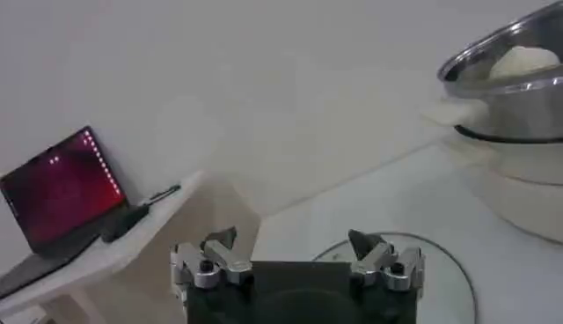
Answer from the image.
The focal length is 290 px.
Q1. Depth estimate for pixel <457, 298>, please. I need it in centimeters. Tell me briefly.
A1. 34.6 cm or so.

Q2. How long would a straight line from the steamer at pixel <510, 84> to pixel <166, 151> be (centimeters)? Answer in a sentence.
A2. The distance is about 73.5 cm.

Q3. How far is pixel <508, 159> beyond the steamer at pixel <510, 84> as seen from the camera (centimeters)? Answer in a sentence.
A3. Depth difference is 5.0 cm.

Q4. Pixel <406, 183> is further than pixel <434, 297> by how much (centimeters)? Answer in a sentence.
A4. Pixel <406, 183> is farther by 25.5 cm.

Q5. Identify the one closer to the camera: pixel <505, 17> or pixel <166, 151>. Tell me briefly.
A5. pixel <505, 17>

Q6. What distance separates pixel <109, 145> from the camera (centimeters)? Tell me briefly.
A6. 79.2 cm, roughly.

